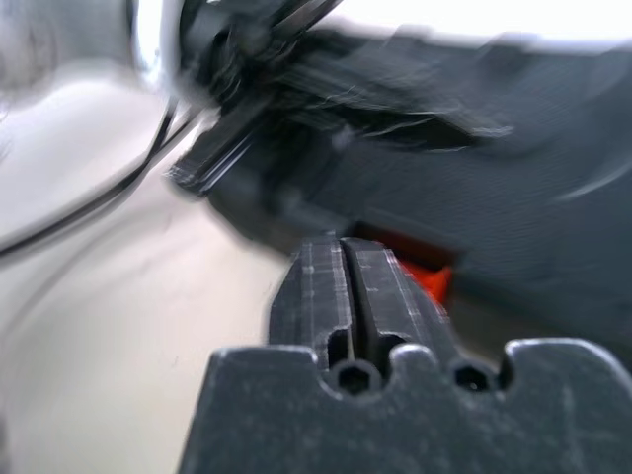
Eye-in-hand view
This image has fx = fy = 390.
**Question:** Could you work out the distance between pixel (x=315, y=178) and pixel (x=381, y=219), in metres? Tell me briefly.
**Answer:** Close to 0.032 m.

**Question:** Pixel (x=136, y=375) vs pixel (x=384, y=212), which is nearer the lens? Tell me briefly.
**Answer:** Pixel (x=384, y=212) is nearer the lens.

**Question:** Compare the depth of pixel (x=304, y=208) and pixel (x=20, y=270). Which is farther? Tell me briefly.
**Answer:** The more distant is pixel (x=20, y=270).

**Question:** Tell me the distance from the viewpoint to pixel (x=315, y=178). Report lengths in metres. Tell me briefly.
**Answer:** Looks like 0.151 m.

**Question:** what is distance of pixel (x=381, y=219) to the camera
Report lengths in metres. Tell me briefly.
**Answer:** It's about 0.135 m away.

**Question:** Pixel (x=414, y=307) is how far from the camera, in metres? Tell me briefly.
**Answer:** It's about 0.070 m away.

